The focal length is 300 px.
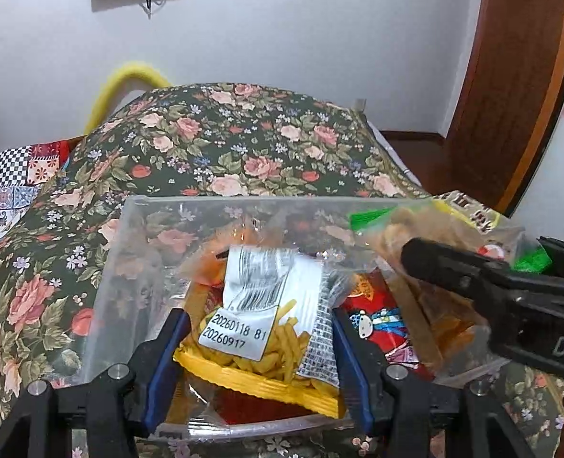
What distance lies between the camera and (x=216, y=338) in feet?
0.307

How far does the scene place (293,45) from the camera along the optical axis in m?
1.286

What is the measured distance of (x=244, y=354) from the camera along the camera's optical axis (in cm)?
9.3

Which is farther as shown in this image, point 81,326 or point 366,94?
point 366,94

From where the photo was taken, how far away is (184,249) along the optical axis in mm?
221

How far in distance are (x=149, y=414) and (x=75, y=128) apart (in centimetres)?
154.9

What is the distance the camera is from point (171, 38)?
1056 millimetres

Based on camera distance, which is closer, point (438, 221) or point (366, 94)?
point (438, 221)

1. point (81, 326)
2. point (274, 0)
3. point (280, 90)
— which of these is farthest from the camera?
point (274, 0)

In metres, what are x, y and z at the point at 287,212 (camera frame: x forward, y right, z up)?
(0.219, 0.004, 0.012)

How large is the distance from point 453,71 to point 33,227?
7.951 feet

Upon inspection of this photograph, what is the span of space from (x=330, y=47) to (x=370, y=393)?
1.655m

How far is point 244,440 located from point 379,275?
135 mm

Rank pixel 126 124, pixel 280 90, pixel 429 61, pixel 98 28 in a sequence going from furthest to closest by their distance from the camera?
pixel 429 61
pixel 98 28
pixel 280 90
pixel 126 124

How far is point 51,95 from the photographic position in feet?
3.153

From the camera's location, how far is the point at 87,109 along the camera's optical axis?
110.1 centimetres

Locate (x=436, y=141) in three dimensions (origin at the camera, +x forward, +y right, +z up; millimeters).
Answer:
(2077, 1253, 710)

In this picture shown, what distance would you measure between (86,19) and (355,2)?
131.2 centimetres

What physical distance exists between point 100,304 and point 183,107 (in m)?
0.477

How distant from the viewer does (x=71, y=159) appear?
1.758ft

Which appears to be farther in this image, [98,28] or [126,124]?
[98,28]

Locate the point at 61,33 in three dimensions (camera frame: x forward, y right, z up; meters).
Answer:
(0.796, -0.942, 0.884)

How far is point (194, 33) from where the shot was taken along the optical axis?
1085 mm
